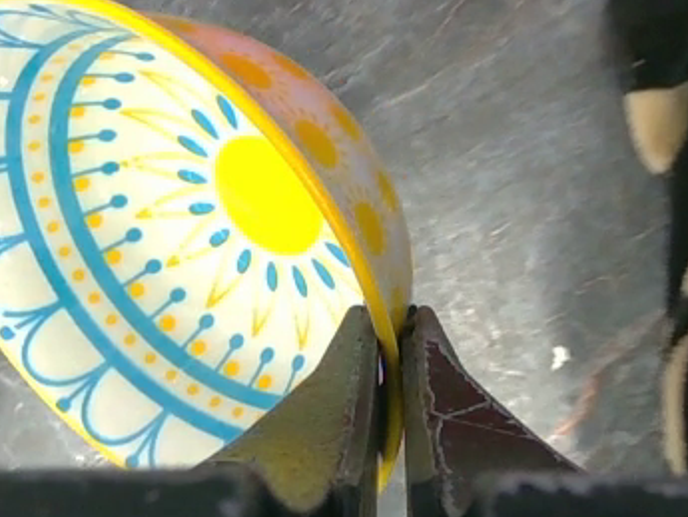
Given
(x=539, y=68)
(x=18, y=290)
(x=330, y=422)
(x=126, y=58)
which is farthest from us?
(x=539, y=68)

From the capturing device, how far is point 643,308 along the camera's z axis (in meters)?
0.324

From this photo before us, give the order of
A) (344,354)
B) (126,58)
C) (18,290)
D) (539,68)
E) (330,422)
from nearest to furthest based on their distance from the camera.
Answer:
(330,422), (344,354), (126,58), (18,290), (539,68)

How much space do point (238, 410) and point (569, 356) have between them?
0.180 m

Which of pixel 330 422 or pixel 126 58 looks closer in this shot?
pixel 330 422

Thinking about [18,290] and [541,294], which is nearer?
[18,290]

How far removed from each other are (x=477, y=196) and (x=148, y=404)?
6.63 inches

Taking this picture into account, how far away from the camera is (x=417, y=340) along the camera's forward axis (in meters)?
0.122

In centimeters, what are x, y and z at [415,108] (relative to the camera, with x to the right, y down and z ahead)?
(2.9, -6.0, 30.9)

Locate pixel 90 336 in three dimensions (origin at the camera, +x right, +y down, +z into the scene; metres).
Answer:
(-0.063, 0.019, 0.200)

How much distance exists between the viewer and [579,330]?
326 mm

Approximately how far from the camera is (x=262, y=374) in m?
0.198

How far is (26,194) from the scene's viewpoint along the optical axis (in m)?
0.188

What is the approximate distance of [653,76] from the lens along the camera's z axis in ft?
0.938

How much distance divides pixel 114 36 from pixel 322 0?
162 millimetres

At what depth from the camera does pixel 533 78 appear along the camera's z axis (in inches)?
12.04

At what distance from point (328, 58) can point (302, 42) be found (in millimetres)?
12

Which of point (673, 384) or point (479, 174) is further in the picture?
point (479, 174)

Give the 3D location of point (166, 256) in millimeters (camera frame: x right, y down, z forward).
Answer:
(-45, -1, 203)

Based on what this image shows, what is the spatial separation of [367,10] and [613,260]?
0.470 ft

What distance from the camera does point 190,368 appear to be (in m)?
0.202

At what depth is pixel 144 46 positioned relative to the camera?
0.161 m
